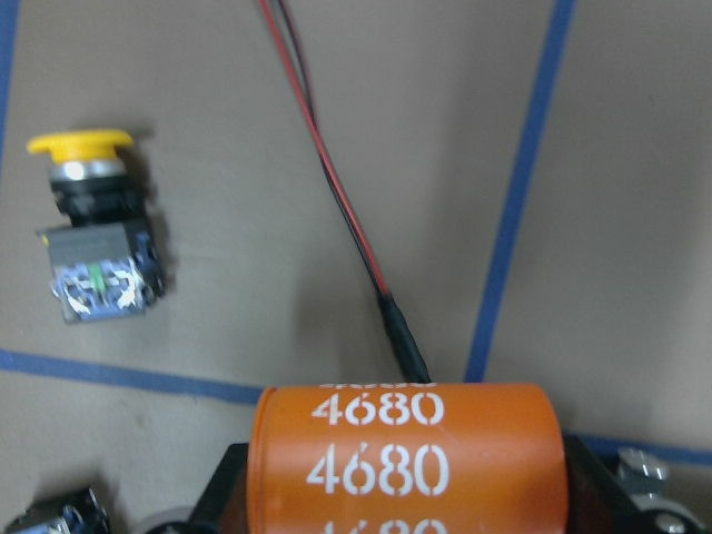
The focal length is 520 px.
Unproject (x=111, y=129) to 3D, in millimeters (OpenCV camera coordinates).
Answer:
(-112, -63, 233)

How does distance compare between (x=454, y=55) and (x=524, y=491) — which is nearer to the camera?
(x=524, y=491)

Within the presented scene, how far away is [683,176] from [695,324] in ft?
0.252

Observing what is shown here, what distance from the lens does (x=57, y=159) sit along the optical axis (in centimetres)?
20.6

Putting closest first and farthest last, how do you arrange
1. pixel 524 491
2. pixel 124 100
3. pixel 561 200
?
pixel 524 491, pixel 124 100, pixel 561 200

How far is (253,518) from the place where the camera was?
0.131 m

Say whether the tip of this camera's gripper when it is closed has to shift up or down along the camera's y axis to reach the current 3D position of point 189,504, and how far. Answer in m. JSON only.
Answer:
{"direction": "down", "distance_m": 0.061}

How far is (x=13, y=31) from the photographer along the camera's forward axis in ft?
0.735

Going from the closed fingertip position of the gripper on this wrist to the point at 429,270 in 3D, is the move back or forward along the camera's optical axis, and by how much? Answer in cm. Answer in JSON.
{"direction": "forward", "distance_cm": 9.1}

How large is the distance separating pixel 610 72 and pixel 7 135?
0.279 meters

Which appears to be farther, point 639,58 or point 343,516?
point 639,58

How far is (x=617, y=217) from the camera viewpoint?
255 millimetres

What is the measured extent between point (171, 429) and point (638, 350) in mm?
239

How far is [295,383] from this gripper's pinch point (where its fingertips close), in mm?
104

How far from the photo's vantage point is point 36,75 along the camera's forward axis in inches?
8.95

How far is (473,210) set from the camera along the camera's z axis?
249 mm

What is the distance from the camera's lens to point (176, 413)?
252mm

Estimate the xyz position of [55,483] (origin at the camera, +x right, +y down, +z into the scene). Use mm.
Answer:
(-149, 105, 252)

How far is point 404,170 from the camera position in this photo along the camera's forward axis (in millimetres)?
244

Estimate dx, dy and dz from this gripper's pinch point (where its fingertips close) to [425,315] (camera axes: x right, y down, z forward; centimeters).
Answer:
(2.0, -3.5, 9.4)

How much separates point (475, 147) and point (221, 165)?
11.9 cm

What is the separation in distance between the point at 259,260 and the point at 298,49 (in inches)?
3.86

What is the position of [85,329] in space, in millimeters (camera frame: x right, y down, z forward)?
(-129, 29, 243)

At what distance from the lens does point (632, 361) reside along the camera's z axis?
0.874ft

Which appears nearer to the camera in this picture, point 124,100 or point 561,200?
point 124,100

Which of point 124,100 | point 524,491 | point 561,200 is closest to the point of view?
point 524,491

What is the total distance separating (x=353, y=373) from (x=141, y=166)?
139 millimetres
